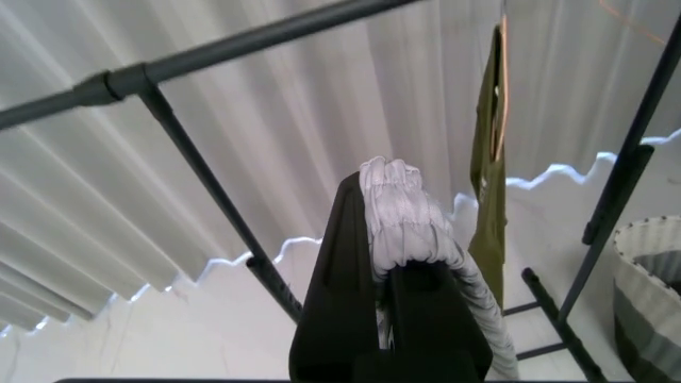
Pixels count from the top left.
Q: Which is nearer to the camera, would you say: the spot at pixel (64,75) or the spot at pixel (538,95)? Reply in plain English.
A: It looks like the spot at pixel (64,75) is nearer.
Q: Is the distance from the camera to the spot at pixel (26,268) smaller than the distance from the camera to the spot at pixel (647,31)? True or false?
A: False.
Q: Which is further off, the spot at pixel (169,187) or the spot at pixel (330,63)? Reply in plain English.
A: The spot at pixel (169,187).
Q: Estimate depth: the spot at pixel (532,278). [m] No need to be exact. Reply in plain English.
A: It's 1.2 m away.
